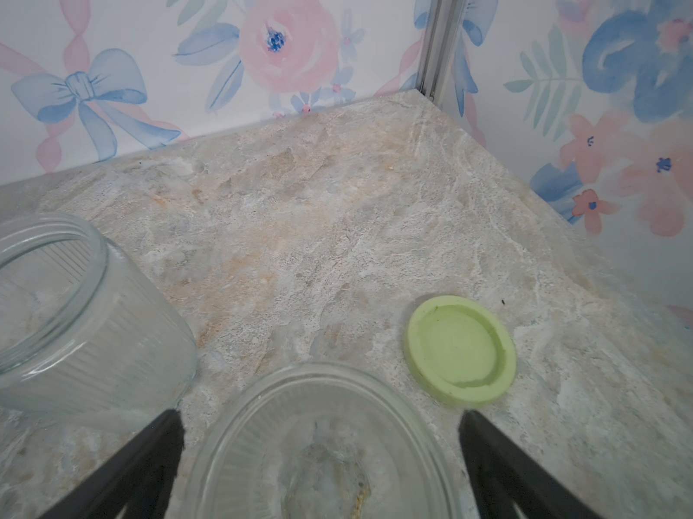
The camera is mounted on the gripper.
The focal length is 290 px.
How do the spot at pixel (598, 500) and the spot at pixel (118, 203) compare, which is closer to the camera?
the spot at pixel (598, 500)
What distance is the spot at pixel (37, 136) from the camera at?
about 35.4 cm
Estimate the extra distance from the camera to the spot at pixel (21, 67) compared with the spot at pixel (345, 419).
about 9.8 cm
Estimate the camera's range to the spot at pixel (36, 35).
about 29.7 cm
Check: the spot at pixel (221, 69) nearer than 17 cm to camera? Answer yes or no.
no
